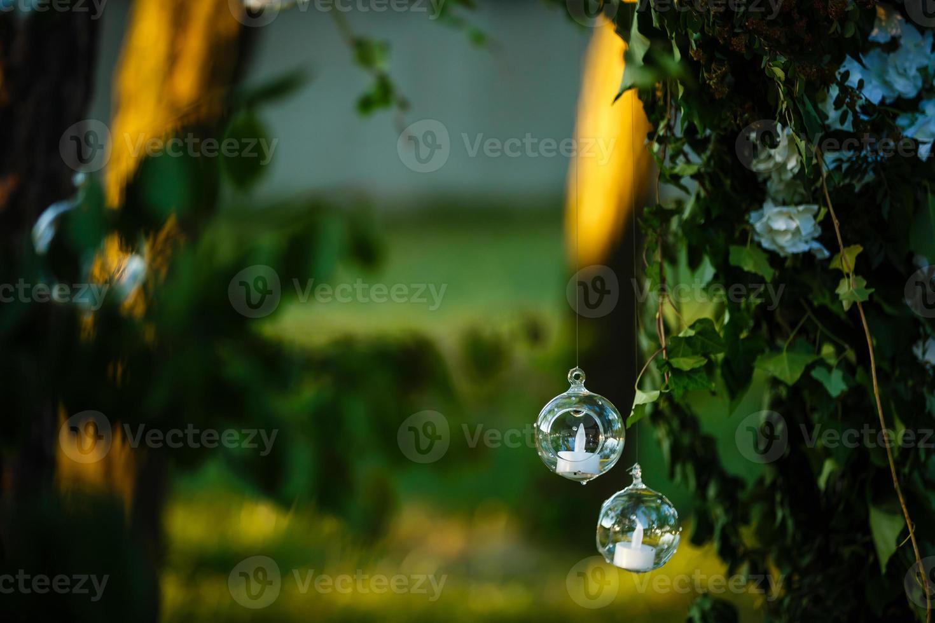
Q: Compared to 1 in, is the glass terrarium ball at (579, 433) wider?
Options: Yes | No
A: Yes
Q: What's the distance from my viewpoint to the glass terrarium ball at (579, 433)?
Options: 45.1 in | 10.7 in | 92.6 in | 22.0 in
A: 45.1 in
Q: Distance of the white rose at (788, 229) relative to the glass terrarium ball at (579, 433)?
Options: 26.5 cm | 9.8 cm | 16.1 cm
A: 26.5 cm
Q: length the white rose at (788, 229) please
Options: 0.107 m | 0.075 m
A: 0.075 m
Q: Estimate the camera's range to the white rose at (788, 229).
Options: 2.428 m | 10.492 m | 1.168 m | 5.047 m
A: 1.168 m
